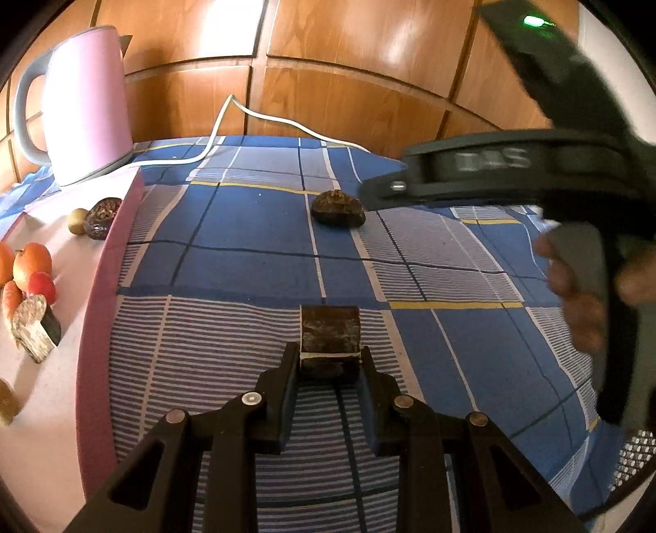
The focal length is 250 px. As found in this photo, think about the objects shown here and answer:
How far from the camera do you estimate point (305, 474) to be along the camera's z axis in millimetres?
81

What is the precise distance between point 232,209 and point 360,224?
11.8 cm

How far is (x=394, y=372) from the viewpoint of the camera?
0.128 m

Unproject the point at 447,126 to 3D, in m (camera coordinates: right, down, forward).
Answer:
(0.262, -0.345, 0.419)

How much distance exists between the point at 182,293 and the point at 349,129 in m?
0.436

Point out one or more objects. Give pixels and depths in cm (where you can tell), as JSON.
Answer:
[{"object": "checked bedcover", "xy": [230, 230], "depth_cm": 18.9}, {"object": "pink kettle", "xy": [88, 103]}]

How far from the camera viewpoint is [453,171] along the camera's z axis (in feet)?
0.221

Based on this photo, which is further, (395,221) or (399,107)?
(399,107)

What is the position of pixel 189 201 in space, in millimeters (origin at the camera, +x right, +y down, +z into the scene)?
(-131, -81, 207)

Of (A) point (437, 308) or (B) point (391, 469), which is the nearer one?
(B) point (391, 469)

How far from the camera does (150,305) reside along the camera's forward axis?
12.2cm

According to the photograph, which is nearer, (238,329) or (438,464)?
(438,464)

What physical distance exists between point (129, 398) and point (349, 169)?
14.14 inches

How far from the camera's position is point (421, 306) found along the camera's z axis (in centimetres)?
17.2

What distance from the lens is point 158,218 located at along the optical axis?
17.9 centimetres

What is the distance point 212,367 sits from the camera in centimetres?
10.9

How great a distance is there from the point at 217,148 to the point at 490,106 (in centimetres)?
57.9

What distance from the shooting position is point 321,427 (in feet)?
0.325
